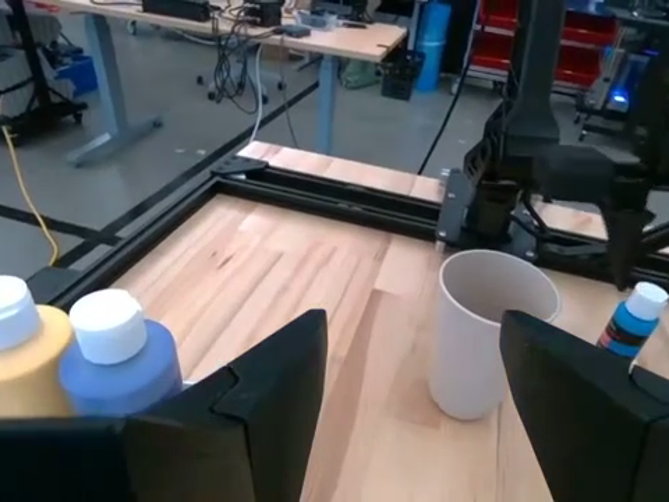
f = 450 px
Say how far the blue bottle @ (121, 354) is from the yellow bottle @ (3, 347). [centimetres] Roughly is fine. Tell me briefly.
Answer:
About 5 cm, straight-line.
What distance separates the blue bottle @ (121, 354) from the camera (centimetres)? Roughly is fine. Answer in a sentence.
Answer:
The camera is 21 cm from the blue bottle @ (121, 354).
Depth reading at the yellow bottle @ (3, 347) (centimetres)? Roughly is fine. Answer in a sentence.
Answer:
The depth is 21 cm.
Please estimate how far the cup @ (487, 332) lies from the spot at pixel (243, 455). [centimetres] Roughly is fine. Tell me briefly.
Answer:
Best guess: 25 cm.
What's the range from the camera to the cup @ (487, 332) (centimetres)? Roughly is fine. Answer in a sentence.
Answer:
It's 28 cm away.
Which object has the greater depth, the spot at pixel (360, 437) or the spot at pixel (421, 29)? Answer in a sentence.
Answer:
I think the spot at pixel (421, 29).
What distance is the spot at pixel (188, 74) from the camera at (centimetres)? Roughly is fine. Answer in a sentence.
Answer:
It's roughly 373 cm from the lens.
